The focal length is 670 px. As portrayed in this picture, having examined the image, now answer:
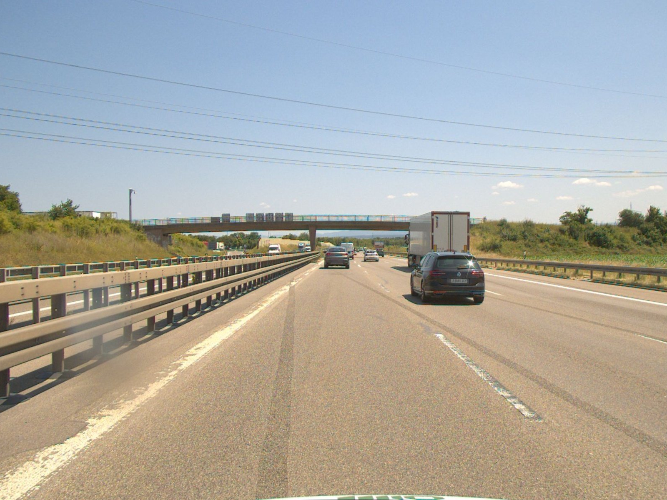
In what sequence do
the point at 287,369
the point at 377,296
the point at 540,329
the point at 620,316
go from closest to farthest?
the point at 287,369
the point at 540,329
the point at 620,316
the point at 377,296

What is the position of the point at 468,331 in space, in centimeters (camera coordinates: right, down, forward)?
(250, 144, 1238)

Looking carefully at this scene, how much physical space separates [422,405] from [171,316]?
803cm

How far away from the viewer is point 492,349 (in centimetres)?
1021

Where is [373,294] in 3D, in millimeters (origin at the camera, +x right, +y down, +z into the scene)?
(1320, 1399, 21972)

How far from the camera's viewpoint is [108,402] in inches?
262

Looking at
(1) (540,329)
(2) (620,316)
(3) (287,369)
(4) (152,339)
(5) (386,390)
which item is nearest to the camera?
(5) (386,390)

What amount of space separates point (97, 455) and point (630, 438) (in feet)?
13.6

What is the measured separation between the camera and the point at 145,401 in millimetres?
6742

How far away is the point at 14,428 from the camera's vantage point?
5.83m

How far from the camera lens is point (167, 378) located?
789cm

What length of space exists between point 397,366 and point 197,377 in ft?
8.52

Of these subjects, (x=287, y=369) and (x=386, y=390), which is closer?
(x=386, y=390)

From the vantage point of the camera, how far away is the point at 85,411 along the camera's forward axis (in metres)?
6.33

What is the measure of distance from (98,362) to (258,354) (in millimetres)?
2139

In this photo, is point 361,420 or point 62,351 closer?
point 361,420

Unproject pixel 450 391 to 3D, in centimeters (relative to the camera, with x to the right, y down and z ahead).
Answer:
(125, 145, 718)

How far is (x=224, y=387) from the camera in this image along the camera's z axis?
295 inches

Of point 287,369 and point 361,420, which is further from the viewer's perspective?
point 287,369

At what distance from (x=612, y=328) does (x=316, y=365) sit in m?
7.02

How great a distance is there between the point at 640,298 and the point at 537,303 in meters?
4.64

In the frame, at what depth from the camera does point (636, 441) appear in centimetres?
534

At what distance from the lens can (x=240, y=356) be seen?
31.5 feet
